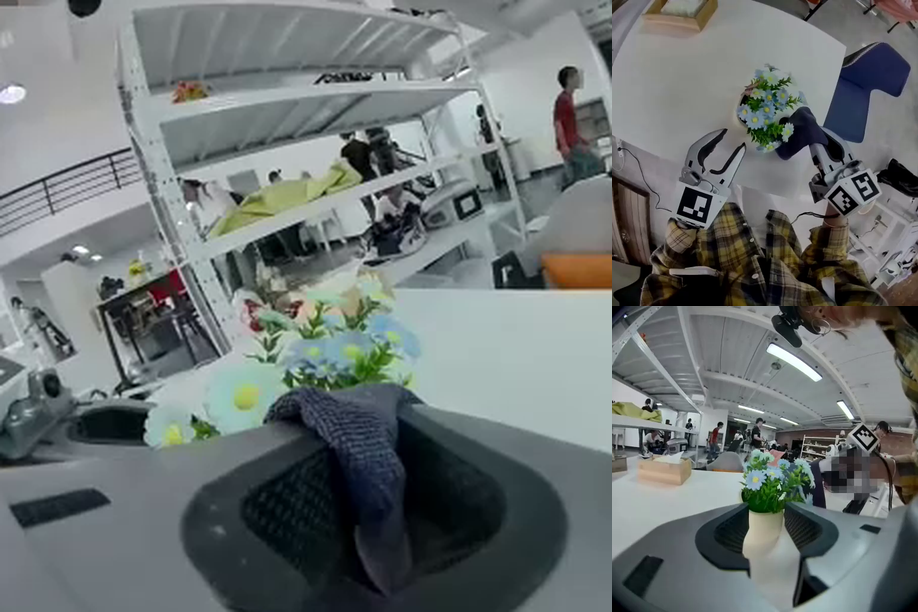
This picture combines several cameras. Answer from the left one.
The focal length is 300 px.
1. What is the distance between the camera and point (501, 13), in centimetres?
244
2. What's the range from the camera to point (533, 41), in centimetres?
289
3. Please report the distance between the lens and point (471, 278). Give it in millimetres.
1973
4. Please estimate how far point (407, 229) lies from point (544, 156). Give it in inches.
186
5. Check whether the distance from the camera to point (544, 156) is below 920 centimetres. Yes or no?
yes
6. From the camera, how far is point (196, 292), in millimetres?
1435
